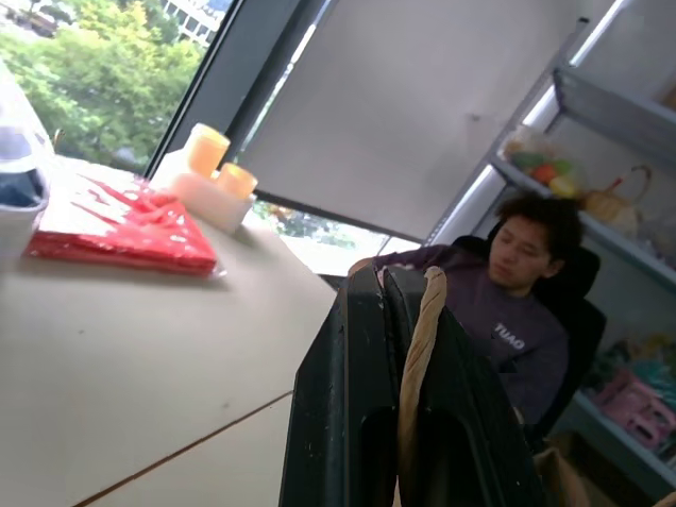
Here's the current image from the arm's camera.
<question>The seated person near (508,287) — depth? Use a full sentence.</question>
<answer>The camera sees the seated person near (508,287) at a depth of 113.1 cm.</answer>
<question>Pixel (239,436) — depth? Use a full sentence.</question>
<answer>The camera sees pixel (239,436) at a depth of 33.4 cm.</answer>
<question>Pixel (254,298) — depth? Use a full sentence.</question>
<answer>The camera sees pixel (254,298) at a depth of 54.1 cm.</answer>
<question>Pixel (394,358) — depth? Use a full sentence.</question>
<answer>The camera sees pixel (394,358) at a depth of 6.5 cm.</answer>
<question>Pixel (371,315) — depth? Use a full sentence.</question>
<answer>The camera sees pixel (371,315) at a depth of 7.2 cm.</answer>
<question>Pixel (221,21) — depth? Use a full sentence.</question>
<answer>The camera sees pixel (221,21) at a depth of 103.6 cm.</answer>
